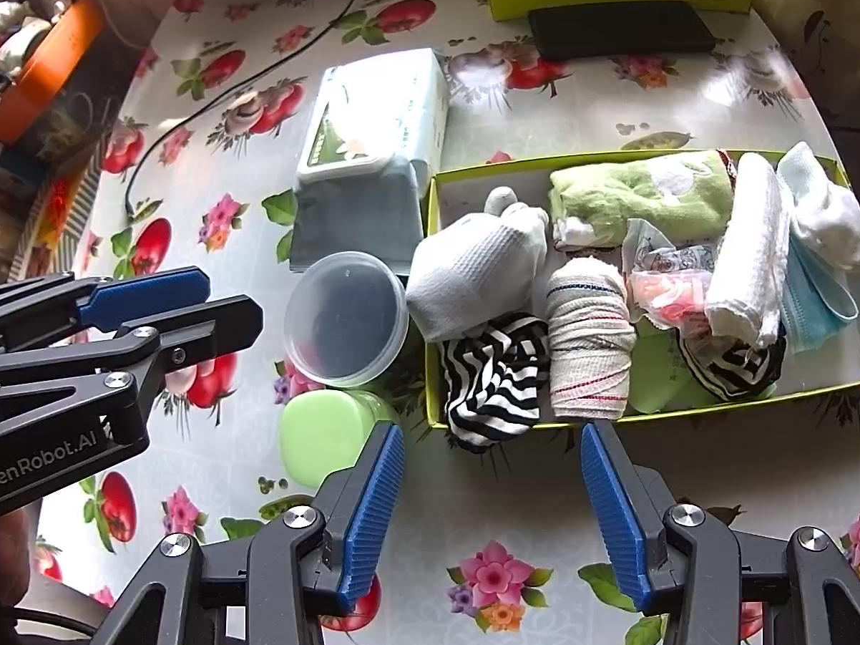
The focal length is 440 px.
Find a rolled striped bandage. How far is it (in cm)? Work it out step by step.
Position in the image: (591, 346)
Opposite edges: (548, 341), (635, 337)
Apparent size = √((635 − 548)² + (341 − 337)²) = 87 px
Actual size ≈ 4.3 cm
Distance = focal length × actual size ÷ apparent size = 440 × 4.3 ÷ 87 = 21.7 cm
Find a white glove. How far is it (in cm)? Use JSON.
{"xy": [473, 268], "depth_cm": 20.9}
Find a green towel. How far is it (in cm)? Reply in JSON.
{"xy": [648, 196], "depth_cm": 23.0}
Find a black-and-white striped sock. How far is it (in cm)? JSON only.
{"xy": [491, 389], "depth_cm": 20.4}
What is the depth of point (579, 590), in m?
0.21
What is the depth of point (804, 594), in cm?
5.0
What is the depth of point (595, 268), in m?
0.22
